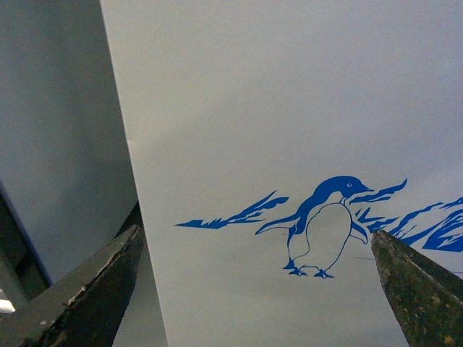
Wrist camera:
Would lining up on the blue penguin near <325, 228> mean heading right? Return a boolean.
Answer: true
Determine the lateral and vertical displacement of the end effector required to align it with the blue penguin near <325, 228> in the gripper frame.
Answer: 0.074 meters to the right; 0.095 meters down
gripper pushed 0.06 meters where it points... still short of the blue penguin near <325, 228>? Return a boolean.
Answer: true
